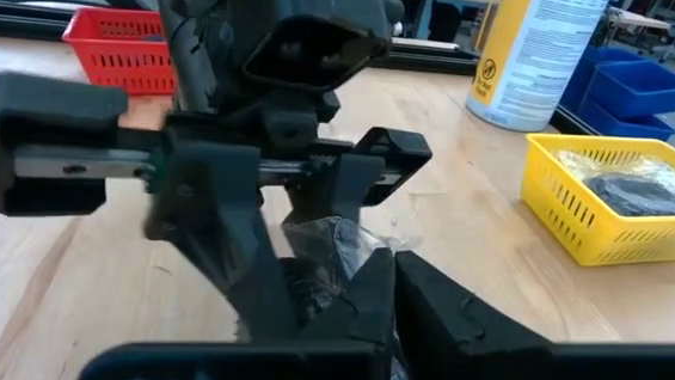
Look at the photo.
Q1. How far apart are pixel (286,202) and pixel (43,80) in real space, point to point? Round it.
A1. Approximately 19 centimeters.

Q2. How far apart are pixel (576,47) and pixel (66,328) in real space, point to point? Round it.
A2. Approximately 50 centimeters.

Q3. How far apart are pixel (114,252) and pixel (189,89) in real space, point to point? Round it.
A3. Approximately 13 centimeters.

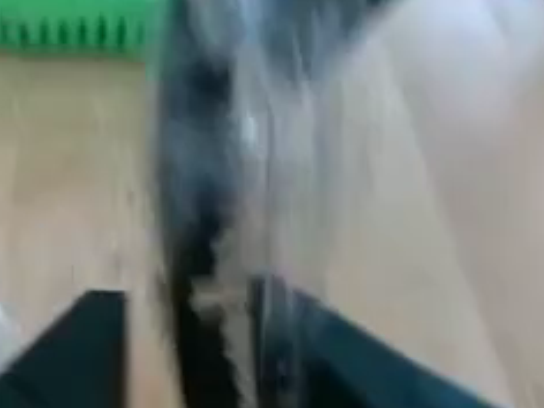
Q4. How far apart are pixel (372,390) and pixel (86,14) in real space, point to point? Round it.
A4. Approximately 21 centimeters.

Q5. How far apart are pixel (1,68) and pixel (351,14) in real space, point to point? Round it.
A5. Approximately 21 centimeters.

Q6. How far apart are pixel (487,178) and pixel (250,58) in real space, point to point? Round it.
A6. Approximately 22 centimeters.

